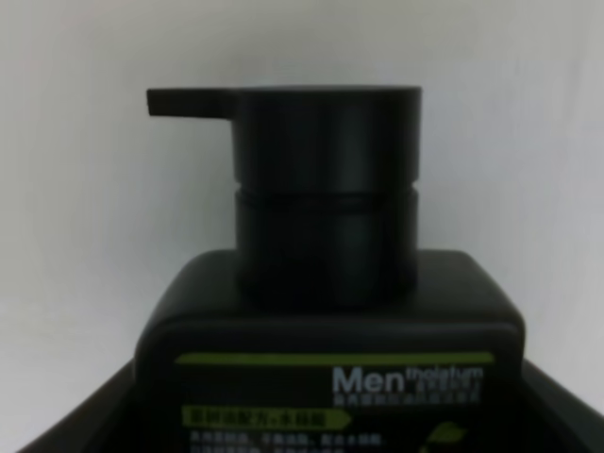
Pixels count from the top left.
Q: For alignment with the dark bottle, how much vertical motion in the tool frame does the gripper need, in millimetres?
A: up: 25
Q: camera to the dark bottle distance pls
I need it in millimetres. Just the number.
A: 91
